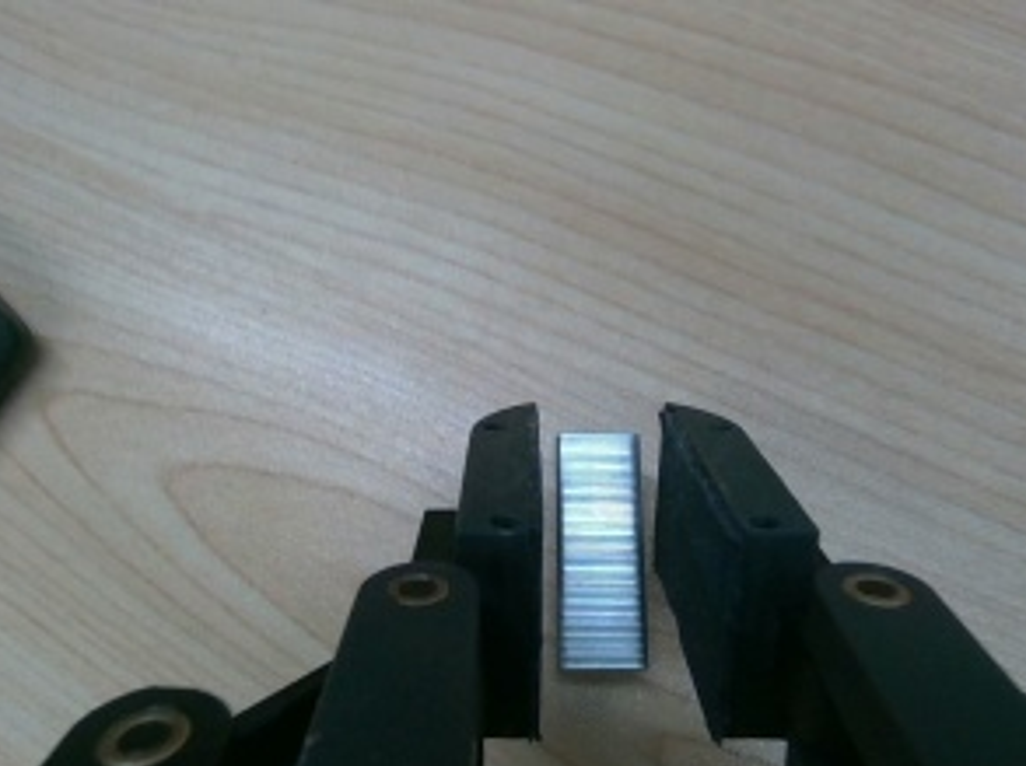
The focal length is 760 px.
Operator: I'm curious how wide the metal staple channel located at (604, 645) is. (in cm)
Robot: 1.0 centimetres
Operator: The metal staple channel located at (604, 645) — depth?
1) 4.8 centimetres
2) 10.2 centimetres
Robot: 2
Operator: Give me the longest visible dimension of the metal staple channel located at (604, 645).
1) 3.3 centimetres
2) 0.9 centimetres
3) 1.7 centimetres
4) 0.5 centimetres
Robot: 1
